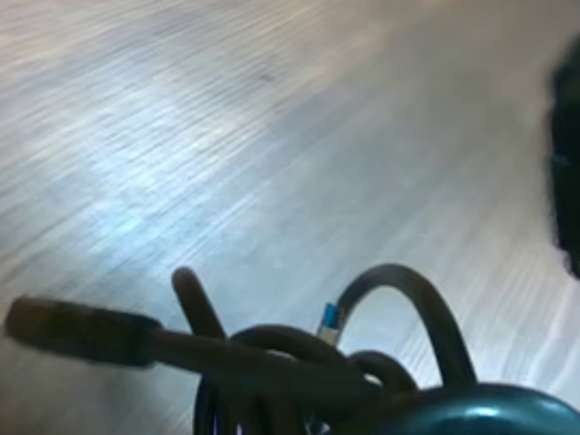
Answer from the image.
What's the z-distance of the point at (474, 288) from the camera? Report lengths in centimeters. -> 40.6 centimeters from the camera.
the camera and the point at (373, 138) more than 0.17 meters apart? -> Yes.
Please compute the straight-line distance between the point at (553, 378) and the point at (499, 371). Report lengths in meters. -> Just about 0.077 meters.
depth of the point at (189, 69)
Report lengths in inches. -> It's 10.8 inches away.
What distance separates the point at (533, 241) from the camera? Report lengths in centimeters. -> The camera is 48.9 centimeters from the point at (533, 241).
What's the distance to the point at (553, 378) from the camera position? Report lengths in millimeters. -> Around 457 millimeters.
